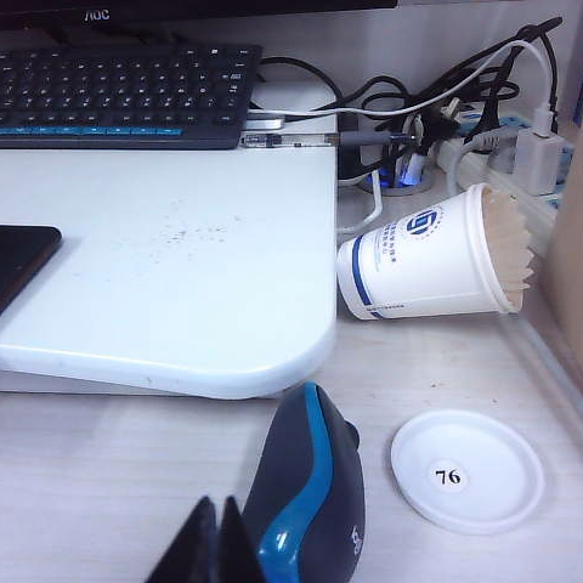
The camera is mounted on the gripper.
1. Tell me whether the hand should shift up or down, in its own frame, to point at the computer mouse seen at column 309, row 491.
Down.
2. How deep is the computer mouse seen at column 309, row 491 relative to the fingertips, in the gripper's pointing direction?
About 7.5 cm.
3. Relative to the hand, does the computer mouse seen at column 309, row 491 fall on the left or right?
Right.
